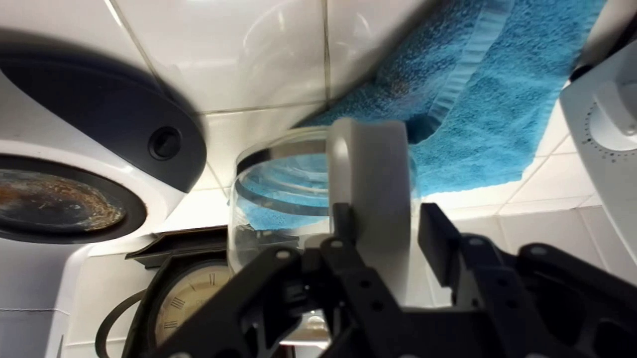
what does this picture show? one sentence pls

A wrist-camera view of a black gripper at the handle of a clear glass container, with a blue towel, a clock and white appliances around it on white tiles.

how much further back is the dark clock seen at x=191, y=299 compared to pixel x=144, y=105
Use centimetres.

18.3

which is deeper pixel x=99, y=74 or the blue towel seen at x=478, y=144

blue towel seen at x=478, y=144

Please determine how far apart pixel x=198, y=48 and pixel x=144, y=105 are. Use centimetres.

5.4

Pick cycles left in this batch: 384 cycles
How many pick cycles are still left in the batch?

There are 384 cycles left in the batch.

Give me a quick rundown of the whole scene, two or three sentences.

A black gripper is at a clear glass container with a light-coloured handle, over a white tiled surface. A blue towel lies behind it, and a clock with a dark frame sits at the lower left. There's a white and dark appliance with a stained round window on the left, and part of a white unit with a dial on the right.

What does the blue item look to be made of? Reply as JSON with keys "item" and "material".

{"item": "blue towel", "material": "terry cloth fabric"}

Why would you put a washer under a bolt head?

A washer spreads the clamping load over a wider area and protects the surface underneath.

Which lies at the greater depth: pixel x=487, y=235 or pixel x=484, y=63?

pixel x=487, y=235

